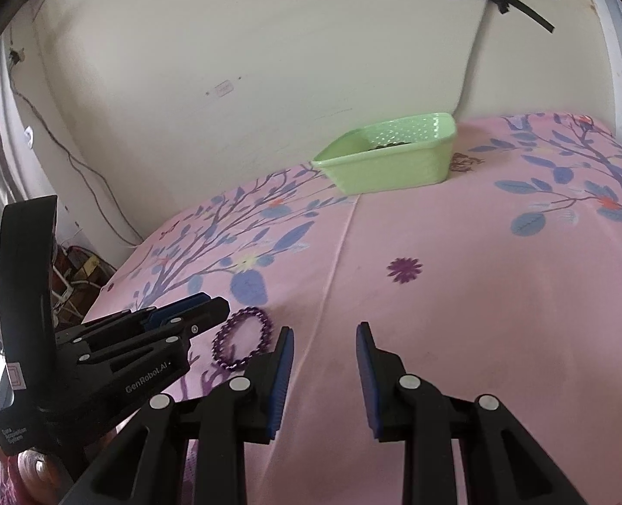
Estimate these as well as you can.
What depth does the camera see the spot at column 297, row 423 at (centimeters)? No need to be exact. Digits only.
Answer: 13
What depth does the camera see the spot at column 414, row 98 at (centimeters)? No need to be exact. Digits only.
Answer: 35
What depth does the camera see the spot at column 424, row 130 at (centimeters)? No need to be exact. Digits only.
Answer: 34
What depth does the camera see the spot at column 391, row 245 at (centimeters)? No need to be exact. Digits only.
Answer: 21
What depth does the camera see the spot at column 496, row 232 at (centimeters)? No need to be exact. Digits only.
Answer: 17
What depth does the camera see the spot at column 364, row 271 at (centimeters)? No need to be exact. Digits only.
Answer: 20
